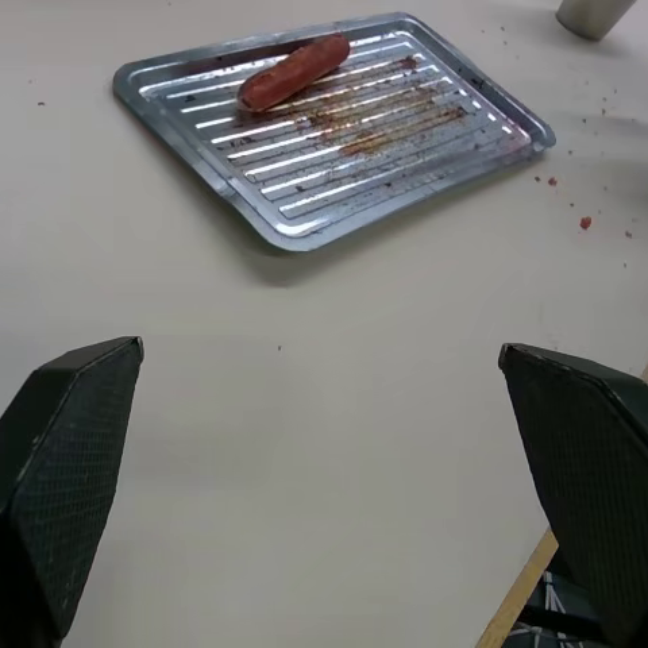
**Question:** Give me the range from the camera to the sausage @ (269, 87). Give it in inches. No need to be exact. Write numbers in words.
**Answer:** Twelve inches

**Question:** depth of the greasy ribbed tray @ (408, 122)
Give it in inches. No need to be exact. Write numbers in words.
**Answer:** Thirteen inches

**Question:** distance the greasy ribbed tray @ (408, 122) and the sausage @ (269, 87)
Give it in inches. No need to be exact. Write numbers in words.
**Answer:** Four inches

